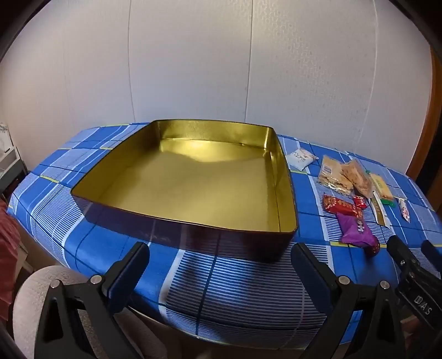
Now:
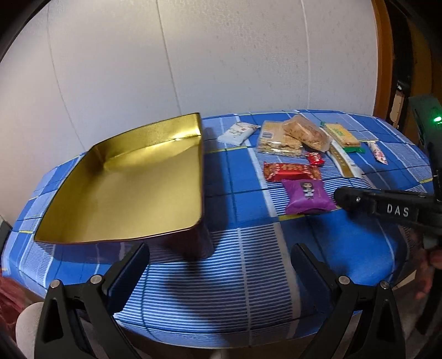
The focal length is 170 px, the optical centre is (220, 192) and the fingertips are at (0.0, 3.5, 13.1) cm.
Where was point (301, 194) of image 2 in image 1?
[355, 228]
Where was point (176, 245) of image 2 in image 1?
[253, 244]
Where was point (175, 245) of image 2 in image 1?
[253, 244]
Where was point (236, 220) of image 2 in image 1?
[299, 236]
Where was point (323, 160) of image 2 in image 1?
[366, 205]
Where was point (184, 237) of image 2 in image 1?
[267, 239]
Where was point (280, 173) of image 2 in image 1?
[336, 206]
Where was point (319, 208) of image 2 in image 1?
[366, 242]
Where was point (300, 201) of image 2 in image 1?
[355, 234]
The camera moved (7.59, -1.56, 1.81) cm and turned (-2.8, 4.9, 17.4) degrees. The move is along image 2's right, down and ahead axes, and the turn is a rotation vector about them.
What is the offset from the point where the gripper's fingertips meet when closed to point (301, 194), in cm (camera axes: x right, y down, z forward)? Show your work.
Same point in image 1: (355, 228)
Lens distortion: too large to triangulate
Depth ≈ 16.0 cm
Right of the camera ≈ 8.3 cm
Down from the camera ≈ 0.2 cm
From the fingertips = (right, down, depth) - fingertips = (8.3, 0.2, 16.0) - (0.0, 3.5, 13.1) = (8.3, -3.3, 2.9) cm
Between the fingers? no
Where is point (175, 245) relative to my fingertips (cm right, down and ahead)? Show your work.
Same point in image 1: (253, 244)
Lens distortion: too large to triangulate
Depth ≈ 13.4 cm
Right of the camera ≈ -3.8 cm
Down from the camera ≈ 4.4 cm
From the fingertips = (right, down, depth) - fingertips = (-3.8, 4.4, 13.4) - (0.0, 3.5, 13.1) = (-3.8, 0.9, 0.3) cm
Between the fingers? maybe
